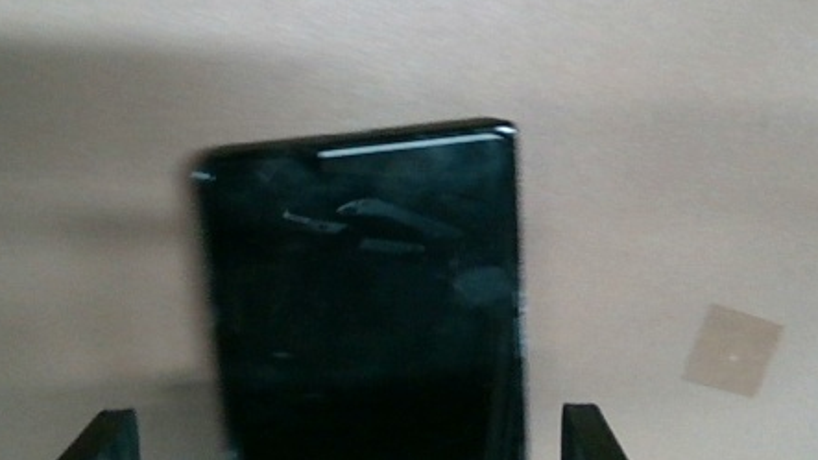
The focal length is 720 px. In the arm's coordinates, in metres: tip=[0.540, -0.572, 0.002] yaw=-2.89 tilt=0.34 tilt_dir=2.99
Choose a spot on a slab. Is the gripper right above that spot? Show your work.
Slab: pixel (359, 311)
Where the gripper would land: (352, 417)
Offset right in the picture ≈ 0.003 m
Offset up in the picture ≈ 0.026 m
Picture right, in the arm's axes = (cos(yaw), sin(yaw)) = (cos(-2.89), sin(-2.89)) = (-0.969, -0.249)
Picture up, in the arm's axes = (-sin(yaw), cos(yaw)) = (0.249, -0.969)
Move = offset right × picture right + offset up × picture up = 0.003 × (-0.969, -0.249) + 0.026 × (0.249, -0.969) = (0.004, -0.026) m
Goal = tip + move = (0.540, -0.572) + (0.004, -0.026) = (0.544, -0.598) m
Length of the move = √(0.004² + (-0.026)²) = 0.026 m
Lined up (within 0.02 m)? 0.026 ≥ 0.02, so no
